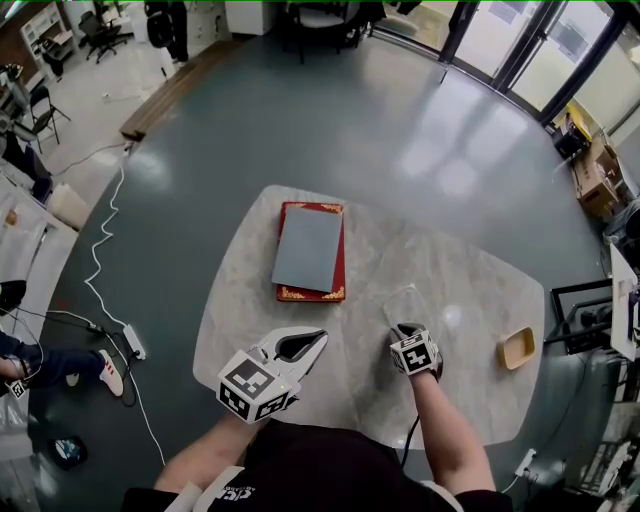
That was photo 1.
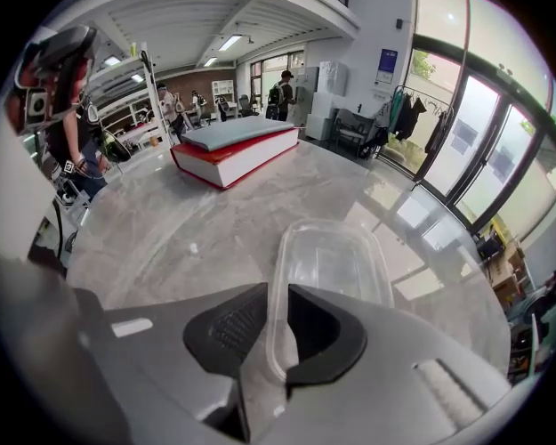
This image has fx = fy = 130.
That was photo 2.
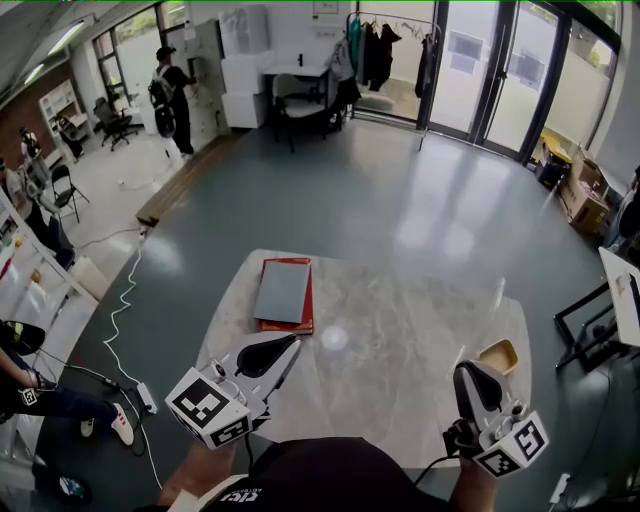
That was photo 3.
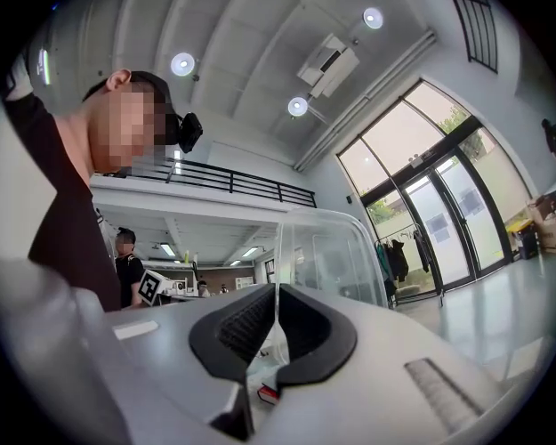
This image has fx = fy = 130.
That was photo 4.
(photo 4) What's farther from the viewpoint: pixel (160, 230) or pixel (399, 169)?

Pixel (160, 230).

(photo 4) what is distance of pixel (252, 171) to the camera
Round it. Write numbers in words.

One hundred thirty-seven inches.

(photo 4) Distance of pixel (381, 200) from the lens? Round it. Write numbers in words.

One hundred six inches.

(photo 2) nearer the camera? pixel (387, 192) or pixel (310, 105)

Pixel (387, 192).

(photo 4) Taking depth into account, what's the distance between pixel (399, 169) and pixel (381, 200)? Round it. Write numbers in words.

Thirty-four inches.

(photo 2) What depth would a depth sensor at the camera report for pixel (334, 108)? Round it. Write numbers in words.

Seventy-nine inches.

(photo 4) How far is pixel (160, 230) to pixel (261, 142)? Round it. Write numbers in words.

One hundred fifty-six inches.

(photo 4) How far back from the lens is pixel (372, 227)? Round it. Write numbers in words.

One hundred ten inches.

